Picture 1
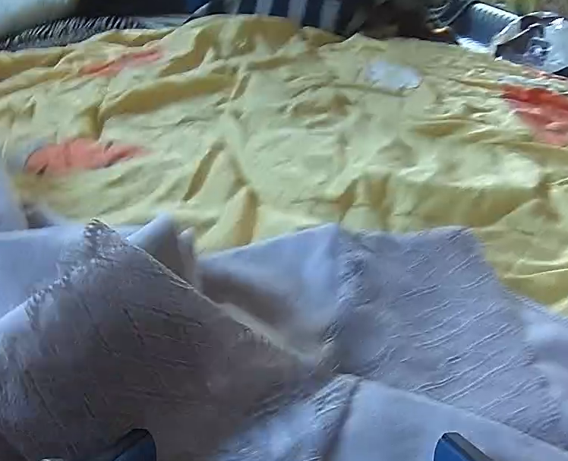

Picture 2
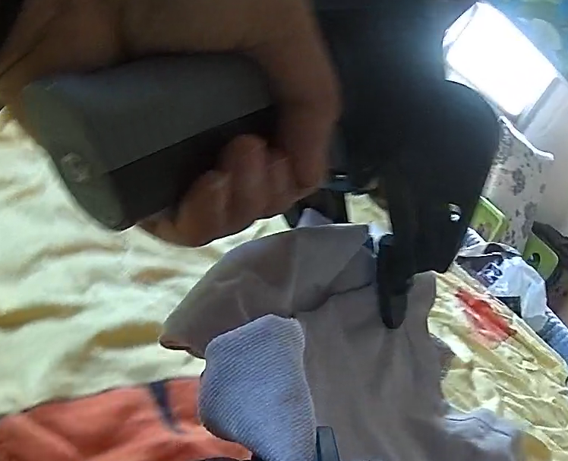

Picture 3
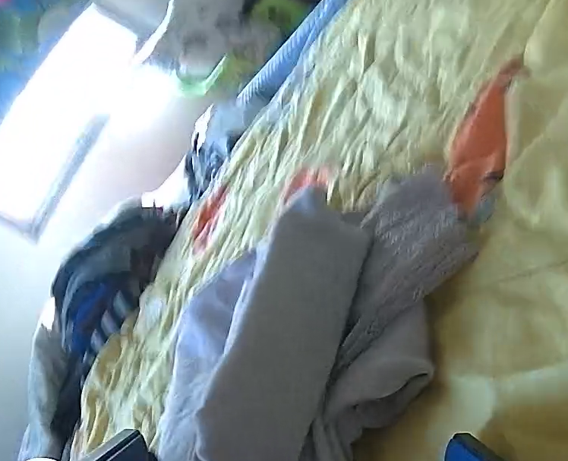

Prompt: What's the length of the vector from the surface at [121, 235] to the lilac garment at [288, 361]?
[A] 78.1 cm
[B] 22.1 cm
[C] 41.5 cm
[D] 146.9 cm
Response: A

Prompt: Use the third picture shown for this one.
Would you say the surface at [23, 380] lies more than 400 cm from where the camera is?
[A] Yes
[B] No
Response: B

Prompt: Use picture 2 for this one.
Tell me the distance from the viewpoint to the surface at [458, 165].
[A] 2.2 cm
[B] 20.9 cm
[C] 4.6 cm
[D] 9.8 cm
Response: B

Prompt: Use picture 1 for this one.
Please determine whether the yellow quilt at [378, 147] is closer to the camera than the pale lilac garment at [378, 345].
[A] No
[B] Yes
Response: A

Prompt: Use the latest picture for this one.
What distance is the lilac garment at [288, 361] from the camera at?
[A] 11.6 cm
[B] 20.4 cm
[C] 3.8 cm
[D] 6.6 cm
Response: B

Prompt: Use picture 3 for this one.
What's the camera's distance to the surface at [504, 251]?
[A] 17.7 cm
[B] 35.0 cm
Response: A

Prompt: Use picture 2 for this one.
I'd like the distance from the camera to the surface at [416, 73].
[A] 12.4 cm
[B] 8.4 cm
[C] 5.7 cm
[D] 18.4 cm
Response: D

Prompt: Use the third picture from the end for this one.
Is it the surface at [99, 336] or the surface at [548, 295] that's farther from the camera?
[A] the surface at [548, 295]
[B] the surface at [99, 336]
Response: A

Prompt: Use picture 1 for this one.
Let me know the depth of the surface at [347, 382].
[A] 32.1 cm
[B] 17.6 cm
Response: B

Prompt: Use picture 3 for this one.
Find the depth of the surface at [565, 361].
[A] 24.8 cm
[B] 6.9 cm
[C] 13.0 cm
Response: C

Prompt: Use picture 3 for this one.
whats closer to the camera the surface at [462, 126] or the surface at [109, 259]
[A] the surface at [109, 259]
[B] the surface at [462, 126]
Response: B

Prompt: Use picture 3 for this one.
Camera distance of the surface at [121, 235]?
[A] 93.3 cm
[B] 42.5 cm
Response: A

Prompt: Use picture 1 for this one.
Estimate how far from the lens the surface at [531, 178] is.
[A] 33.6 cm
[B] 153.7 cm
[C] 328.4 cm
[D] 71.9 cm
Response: A

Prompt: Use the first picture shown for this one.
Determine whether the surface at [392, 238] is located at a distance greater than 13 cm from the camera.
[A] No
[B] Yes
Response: B

